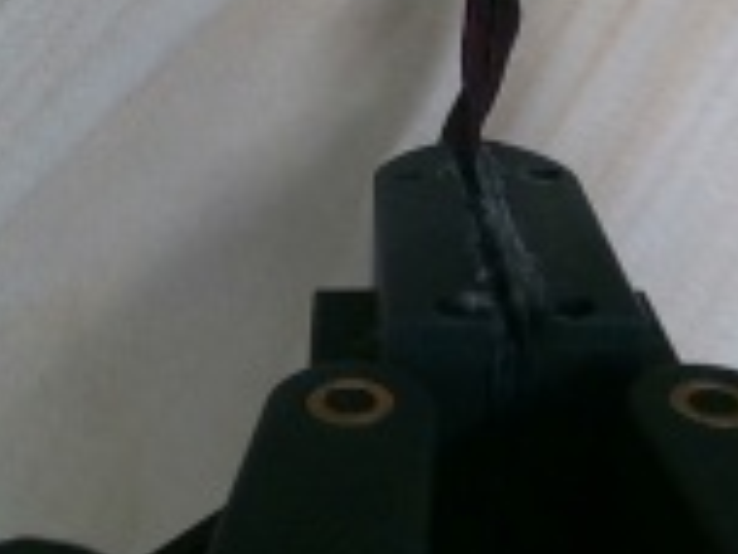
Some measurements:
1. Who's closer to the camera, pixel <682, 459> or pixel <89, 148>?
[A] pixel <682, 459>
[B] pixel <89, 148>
A
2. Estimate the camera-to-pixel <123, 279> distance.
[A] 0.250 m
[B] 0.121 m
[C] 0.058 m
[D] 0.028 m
B
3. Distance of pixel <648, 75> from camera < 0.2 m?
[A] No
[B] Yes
B
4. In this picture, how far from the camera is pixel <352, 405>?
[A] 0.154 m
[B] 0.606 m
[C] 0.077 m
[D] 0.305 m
C
